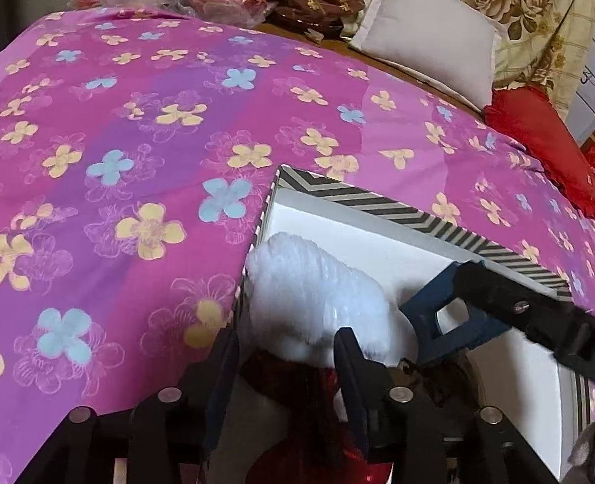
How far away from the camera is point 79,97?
24.2 centimetres

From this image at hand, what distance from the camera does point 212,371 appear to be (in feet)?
0.285

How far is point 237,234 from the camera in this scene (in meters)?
0.202

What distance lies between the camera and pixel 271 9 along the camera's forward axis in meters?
0.561

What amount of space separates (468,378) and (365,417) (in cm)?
12.5

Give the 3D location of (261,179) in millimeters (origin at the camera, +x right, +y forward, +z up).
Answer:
(-27, 232, 48)

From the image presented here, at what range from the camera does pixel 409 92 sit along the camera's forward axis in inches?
17.28

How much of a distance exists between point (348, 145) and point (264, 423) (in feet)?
0.845

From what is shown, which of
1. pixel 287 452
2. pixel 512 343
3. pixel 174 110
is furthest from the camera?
pixel 174 110

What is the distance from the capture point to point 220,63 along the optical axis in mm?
341

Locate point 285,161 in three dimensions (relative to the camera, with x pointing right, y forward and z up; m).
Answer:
(-0.010, 0.258, 0.069)

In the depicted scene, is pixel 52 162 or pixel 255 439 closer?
pixel 255 439

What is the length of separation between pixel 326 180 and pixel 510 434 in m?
0.177

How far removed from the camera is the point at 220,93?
297 millimetres

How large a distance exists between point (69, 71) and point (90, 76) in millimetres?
42

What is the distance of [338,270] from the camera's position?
14.8cm

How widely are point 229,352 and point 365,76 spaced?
474 millimetres

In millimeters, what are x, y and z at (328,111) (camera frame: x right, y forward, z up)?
(36, 330, 150)

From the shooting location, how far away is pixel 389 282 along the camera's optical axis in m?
0.212

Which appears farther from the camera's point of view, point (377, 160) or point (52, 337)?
point (377, 160)

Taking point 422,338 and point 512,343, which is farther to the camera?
point 512,343

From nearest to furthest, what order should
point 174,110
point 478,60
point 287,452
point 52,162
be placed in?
point 287,452 < point 52,162 < point 174,110 < point 478,60

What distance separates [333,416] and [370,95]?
0.395 m
